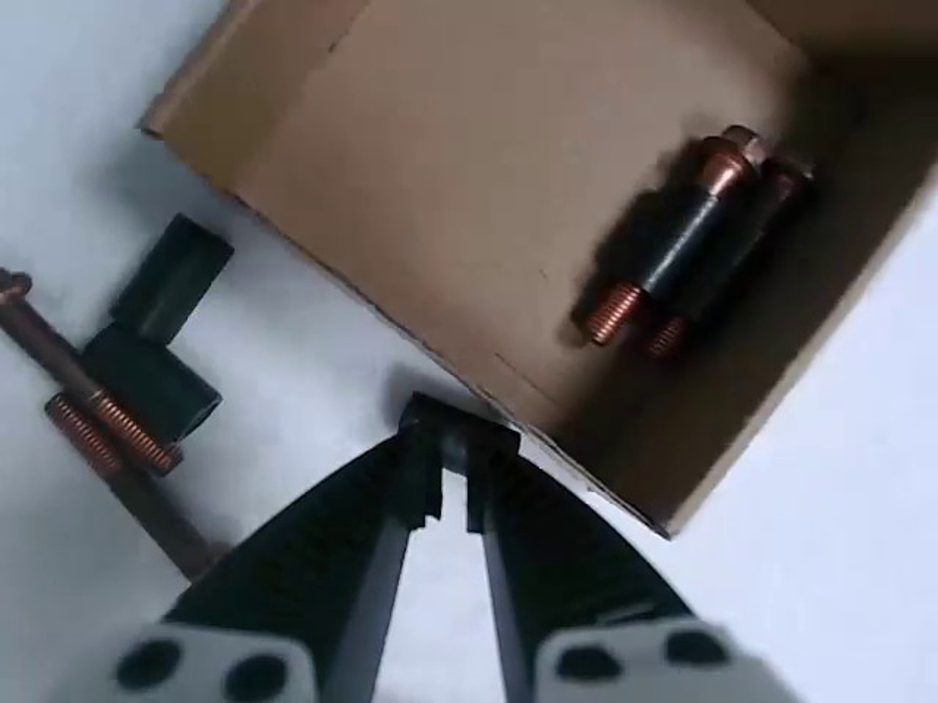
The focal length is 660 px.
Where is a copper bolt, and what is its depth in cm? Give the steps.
Pixel: (623, 300)
Opposite edges: (590, 337), (637, 287)
Apparent span = sqrt((637 - 590)^2 + (337 - 287)^2) = 69 px
True span: about 2.0 cm
Distance = focal length * true span / apparent span = 660 * 2.0 / 69 = 19.1 cm
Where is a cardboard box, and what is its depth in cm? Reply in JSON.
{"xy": [450, 150], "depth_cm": 19.6}
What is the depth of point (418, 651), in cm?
19.9
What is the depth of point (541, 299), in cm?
19.9
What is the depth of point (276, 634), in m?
0.080
